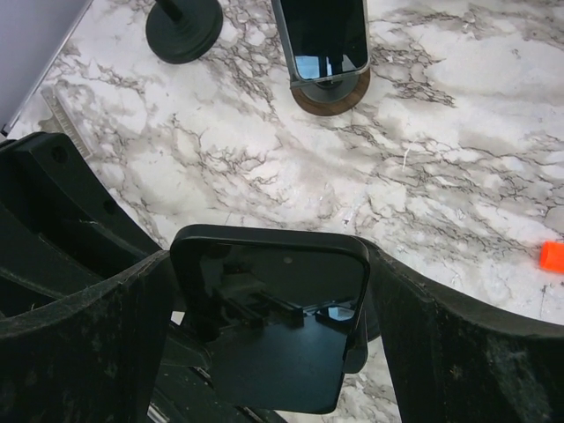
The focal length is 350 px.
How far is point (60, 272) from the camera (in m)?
0.137
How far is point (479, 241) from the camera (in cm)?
33.9
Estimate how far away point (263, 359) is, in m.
0.161
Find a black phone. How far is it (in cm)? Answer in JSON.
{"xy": [326, 30], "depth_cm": 31.2}
